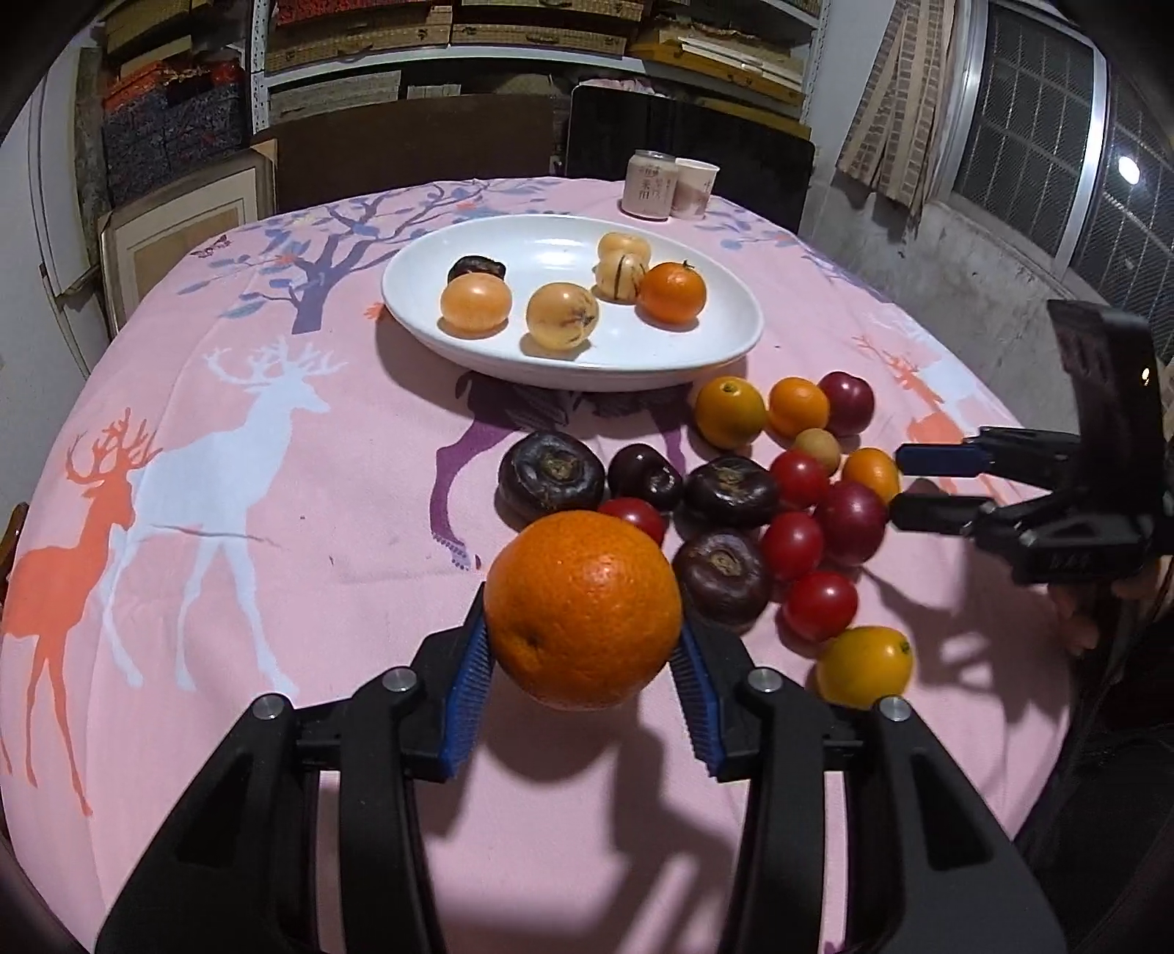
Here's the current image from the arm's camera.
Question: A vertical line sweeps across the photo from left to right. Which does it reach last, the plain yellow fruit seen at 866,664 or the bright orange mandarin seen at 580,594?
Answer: The plain yellow fruit

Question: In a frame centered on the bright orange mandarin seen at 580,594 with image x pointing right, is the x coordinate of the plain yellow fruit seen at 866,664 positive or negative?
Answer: Positive

